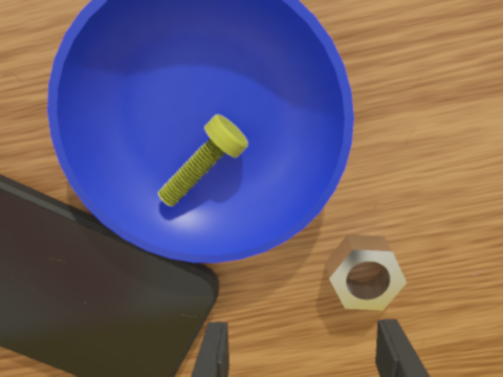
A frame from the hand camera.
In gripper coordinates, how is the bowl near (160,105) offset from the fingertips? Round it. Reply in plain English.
The displacement from the fingertips to the bowl near (160,105) in the end-effector frame is 2 inches to the left, 3 inches up and 1 inch forward.
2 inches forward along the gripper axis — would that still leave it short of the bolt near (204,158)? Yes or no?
No.
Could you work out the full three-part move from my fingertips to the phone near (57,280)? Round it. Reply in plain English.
Your fingertips get to the phone near (57,280) if you move the hand 4 inches to the left, 0 inches up and 1 inch forward.
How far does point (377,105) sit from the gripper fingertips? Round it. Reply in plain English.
Distance from the claw tips to point (377,105) is estimated at 3 inches.
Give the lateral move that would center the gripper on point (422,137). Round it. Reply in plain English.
Laterally, point (422,137) lies away from the gripper tips by 2 inches to the right.
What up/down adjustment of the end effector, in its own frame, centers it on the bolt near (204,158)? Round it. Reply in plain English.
The up/down offset of the bolt near (204,158) from the tool axis, in the end effector's frame, is 2 inches up.
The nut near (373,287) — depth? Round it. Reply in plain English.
The nut near (373,287) is at a depth of 8 inches.
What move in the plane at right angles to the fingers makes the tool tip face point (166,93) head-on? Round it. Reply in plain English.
The end effector points straight at point (166,93) after shifting 2 inches to the left and 3 inches up.
